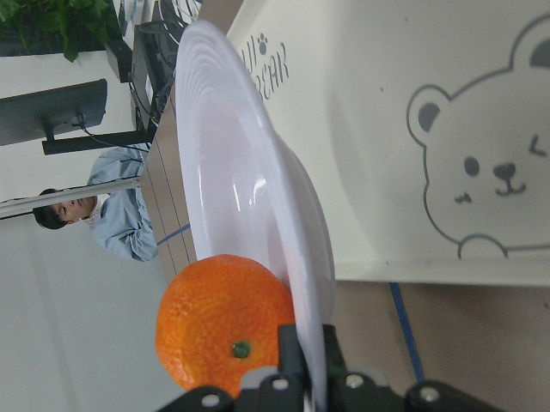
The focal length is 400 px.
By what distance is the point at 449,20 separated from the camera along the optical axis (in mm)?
203

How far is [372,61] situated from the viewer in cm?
25.9

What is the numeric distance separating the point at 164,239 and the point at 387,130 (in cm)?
99.9

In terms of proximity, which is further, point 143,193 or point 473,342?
point 143,193

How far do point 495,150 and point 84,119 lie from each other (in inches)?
47.92

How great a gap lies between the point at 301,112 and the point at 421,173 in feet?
0.460

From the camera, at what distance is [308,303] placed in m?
0.125

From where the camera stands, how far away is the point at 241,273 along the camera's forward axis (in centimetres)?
17.7

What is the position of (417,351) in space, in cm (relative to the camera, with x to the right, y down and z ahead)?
(9.7, 10.5, 28.1)

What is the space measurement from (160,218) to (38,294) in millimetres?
1334

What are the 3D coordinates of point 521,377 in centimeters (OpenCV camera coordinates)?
(12.9, 9.4, 21.2)

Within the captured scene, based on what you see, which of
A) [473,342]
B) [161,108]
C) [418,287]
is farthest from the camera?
[161,108]

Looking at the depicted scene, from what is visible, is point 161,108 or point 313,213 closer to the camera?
point 313,213

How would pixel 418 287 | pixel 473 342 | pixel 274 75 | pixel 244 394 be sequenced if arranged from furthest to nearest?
pixel 274 75 → pixel 418 287 → pixel 473 342 → pixel 244 394

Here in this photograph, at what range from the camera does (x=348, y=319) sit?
0.354 metres

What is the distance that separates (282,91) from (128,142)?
36.87 inches

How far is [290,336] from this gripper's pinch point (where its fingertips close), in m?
0.019

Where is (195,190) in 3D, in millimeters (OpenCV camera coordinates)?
(-57, -8, 269)

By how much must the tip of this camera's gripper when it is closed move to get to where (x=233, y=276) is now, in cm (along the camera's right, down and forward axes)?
(-3.1, -2.8, 1.5)

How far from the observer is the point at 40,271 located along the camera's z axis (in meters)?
2.045

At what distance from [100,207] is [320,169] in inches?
71.72

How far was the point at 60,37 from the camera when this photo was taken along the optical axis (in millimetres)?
2314

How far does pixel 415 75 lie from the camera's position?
231mm

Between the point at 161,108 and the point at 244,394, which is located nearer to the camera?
the point at 244,394

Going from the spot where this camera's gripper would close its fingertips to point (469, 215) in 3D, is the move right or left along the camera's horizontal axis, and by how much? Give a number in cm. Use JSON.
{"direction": "right", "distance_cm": 9.3}

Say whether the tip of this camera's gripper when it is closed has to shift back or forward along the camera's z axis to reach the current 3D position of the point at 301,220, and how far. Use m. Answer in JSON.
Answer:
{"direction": "back", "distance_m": 0.034}

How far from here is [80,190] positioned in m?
1.256
